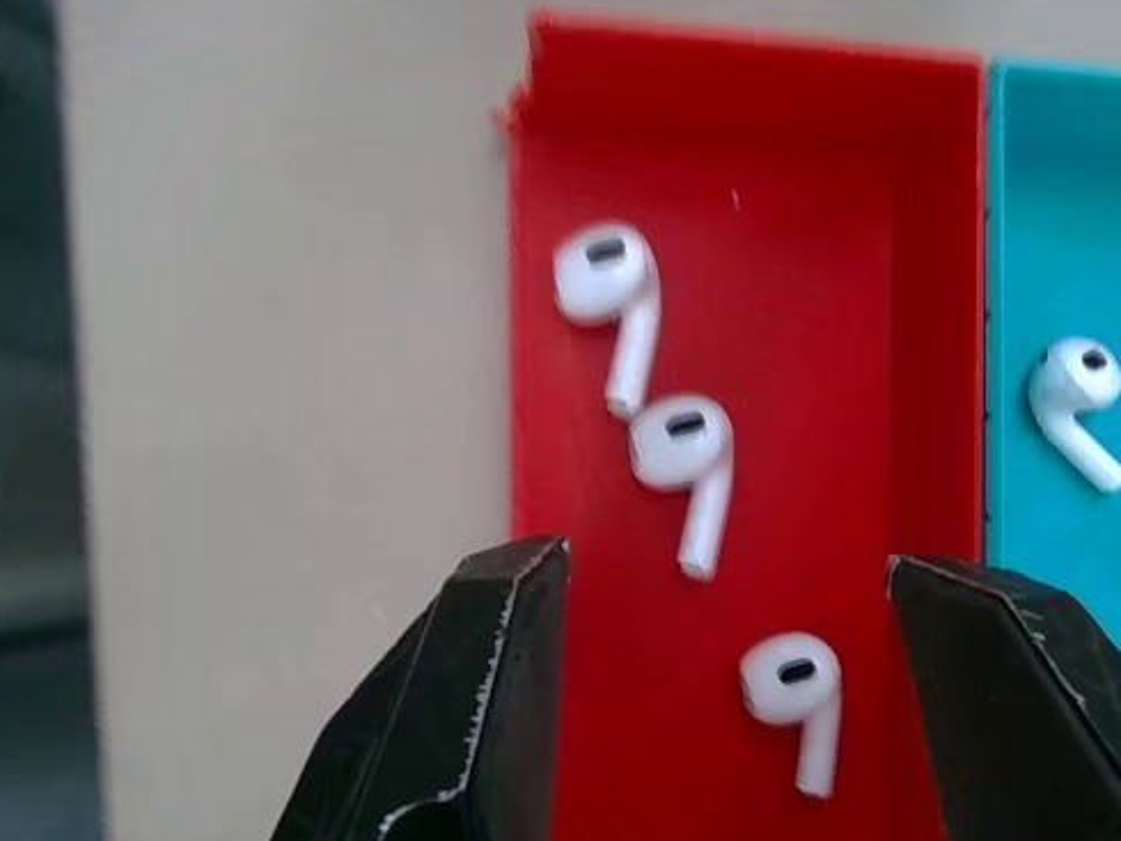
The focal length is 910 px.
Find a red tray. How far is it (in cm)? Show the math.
Location: (698, 122)
Edge pixels: (514, 506), (980, 506)
Span in the image = 980 - 514 = 466 px
Real span ≈ 7.9 cm
Depth = focal length · real span / span in the image = 910 · 7.9 / 466 = 15.4 cm
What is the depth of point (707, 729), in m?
0.164
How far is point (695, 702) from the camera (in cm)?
16.4
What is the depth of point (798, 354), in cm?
16.8
